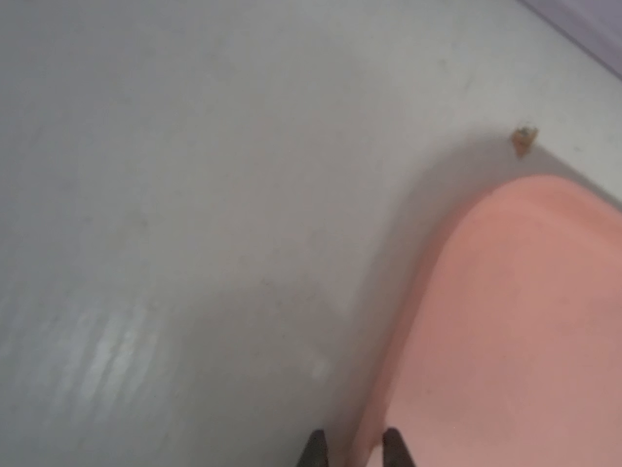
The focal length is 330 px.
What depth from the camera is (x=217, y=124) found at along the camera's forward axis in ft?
0.265

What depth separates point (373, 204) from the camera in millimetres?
93

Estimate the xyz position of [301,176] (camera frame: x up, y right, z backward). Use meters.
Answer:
(0.014, -0.002, -0.087)

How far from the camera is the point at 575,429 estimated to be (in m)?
0.116

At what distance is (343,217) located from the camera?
0.301 feet

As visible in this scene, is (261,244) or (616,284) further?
(616,284)

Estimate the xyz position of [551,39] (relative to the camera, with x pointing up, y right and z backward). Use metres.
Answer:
(0.057, 0.076, -0.100)

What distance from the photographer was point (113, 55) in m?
0.074

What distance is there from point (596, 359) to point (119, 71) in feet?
0.561

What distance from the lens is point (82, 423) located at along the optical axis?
0.082 meters

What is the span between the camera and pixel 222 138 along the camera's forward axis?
3.20 inches

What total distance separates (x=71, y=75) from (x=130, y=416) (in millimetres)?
76

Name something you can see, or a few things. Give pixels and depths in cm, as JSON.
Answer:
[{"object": "small brown crumb", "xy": [523, 140], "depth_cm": 10.0}]

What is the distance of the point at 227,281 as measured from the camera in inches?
3.37

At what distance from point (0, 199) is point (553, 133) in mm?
150

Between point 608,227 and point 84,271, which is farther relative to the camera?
point 608,227
